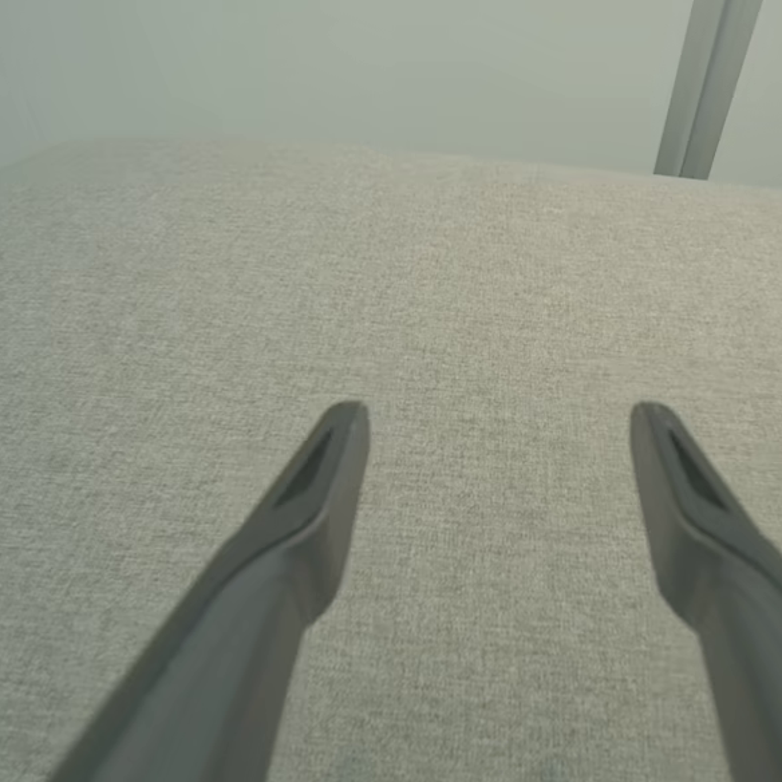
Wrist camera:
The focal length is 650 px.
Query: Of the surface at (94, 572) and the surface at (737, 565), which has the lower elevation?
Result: The surface at (94, 572)
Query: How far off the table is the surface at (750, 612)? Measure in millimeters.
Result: About 106mm
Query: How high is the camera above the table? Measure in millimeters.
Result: About 171mm
